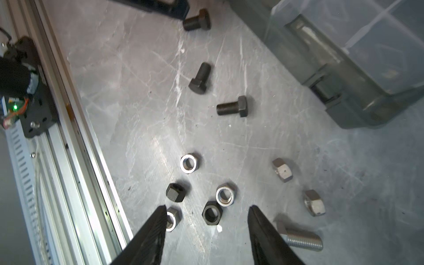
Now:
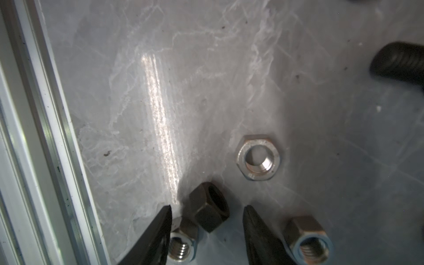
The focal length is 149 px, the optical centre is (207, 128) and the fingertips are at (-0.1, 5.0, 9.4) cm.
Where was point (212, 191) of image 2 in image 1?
[176, 186]
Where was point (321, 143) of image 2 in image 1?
[215, 147]
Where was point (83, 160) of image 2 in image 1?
[119, 196]
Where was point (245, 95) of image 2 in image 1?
[179, 140]
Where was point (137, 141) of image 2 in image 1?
[141, 177]
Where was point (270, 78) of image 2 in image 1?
[186, 129]
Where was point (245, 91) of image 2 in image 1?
[179, 138]
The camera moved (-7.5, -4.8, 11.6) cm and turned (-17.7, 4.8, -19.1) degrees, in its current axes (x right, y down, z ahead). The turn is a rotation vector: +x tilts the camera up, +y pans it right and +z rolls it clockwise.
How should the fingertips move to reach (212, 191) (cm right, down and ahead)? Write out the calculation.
Same point in image 1: (176, 186)
Lens distortion: small
Without the rotation = (176, 186) rotated by (17.7, -4.8, 19.1) degrees = (156, 124)
Parallax in y = 124 - 191 = -67 px
Pixels from centre = 124 - 128 = -4 px
Depth = (focal length * move down - pixels from centre * move ahead) / parallax = (149 * (-4.8) - (-4) * 11.6) / (-67) = (-715.2 - (-46.4)) / (-67) = -668.8 / (-67) = 10.0 cm
Right of the camera ≈ 0.4 cm
Down from the camera ≈ 4.0 cm
Offset = (right, down, depth) - fingertips = (0.4, 4.0, 10.0) - (-0.1, 5.0, 9.4) = (0.5, -1.0, 0.6) cm
Between the fingers? maybe
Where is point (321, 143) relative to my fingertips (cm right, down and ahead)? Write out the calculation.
Same point in image 1: (215, 147)
Lens distortion: small
Without the rotation = (215, 147) rotated by (17.7, -4.8, 19.1) degrees = (204, 101)
Parallax in x = 204 - 321 = -117 px
Pixels from centre = 204 - 207 = -3 px
Depth = (focal length * move right - pixels from centre * move ahead) / parallax = (149 * (-7.5) - (-3) * 11.6) / (-117) = (-1117.5 - (-34.8)) / (-117) = -1082.7 / (-117) = 9.3 cm
Right of the camera = (x - centre x) * depth / focal length = (321 - 207) * 9.3 / 149 = 7.1 cm
Down from the camera = (y - centre y) * depth / focal length = (143 - 128) * 9.3 / 149 = 0.9 cm
Offset = (right, down, depth) - fingertips = (7.1, 0.9, 9.3) - (-0.1, 5.0, 9.4) = (7.2, -4.1, -0.1) cm
Between the fingers? no
